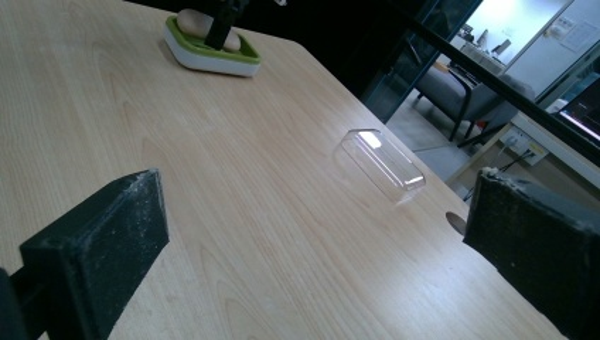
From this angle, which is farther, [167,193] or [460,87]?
[460,87]

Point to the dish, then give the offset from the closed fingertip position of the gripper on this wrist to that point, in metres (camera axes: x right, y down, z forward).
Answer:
(212, 50), offset (-0.130, -0.173, 0.317)

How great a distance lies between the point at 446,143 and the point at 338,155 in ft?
9.169

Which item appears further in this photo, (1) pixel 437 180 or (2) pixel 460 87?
(2) pixel 460 87

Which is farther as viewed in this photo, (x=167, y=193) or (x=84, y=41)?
(x=84, y=41)

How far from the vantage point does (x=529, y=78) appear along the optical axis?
325.7 cm

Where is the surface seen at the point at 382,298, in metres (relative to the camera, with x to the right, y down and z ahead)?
(0.078, 0.121, 0.288)

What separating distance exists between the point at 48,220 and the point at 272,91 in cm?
35.9

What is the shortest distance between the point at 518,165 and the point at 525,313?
4.921ft

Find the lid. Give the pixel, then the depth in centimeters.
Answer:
[382, 166], 44.2 centimeters

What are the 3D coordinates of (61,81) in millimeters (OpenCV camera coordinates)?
(-237, -88, 303)

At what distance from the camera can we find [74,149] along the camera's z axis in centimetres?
25.4

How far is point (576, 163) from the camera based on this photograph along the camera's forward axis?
1.423 meters

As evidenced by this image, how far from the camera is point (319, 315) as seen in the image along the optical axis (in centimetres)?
24.5

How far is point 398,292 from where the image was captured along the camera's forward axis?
11.88 inches

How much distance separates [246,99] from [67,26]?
0.762 ft

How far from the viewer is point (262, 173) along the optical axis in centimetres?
34.0

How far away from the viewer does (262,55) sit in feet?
1.952

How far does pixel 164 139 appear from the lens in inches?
12.24
